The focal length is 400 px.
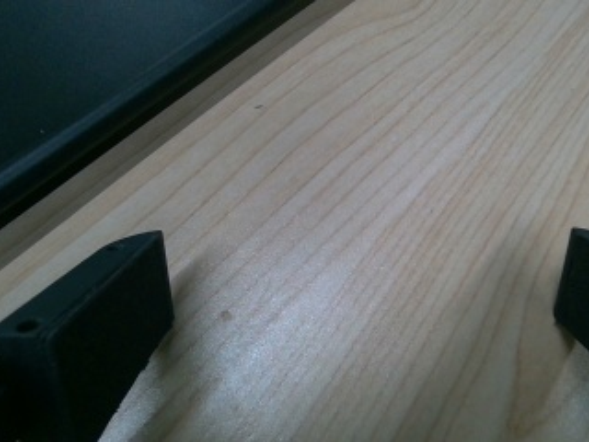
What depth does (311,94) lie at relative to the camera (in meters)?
0.147

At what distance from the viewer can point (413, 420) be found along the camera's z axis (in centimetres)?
9.8

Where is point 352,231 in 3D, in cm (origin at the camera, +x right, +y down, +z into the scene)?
(1.8, 0.3, 12.2)

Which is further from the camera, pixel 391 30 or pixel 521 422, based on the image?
pixel 391 30

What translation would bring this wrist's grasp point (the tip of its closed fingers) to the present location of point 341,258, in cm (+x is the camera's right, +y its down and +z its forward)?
(-0.3, 0.4, 0.6)

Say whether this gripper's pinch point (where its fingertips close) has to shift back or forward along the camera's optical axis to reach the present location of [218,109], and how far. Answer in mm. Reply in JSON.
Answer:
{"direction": "forward", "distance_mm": 33}

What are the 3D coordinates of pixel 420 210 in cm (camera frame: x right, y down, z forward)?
(4.0, -0.3, 12.3)

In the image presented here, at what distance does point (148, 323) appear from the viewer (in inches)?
3.21

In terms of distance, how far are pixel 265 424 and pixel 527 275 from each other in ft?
0.275

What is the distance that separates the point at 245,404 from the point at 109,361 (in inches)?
1.74

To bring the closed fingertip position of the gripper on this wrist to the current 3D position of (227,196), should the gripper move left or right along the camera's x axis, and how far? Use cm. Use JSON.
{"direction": "left", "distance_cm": 3.8}

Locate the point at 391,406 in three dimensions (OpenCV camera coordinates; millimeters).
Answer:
(25, 47, 100)

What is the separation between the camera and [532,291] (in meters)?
0.110

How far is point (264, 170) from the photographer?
13.4 cm

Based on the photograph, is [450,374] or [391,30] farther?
[391,30]

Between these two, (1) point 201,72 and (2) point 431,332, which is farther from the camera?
(1) point 201,72

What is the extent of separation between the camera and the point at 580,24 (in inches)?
6.15

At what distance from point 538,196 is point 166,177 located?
0.397 feet

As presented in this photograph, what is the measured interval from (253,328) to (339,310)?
0.080ft

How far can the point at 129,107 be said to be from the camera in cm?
14.3

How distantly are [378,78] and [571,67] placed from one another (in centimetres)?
7.6

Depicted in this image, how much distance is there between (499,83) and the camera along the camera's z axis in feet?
0.475

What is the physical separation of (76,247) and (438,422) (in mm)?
110

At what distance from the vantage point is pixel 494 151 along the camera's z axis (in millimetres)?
132

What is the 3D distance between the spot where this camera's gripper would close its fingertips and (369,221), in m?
0.014
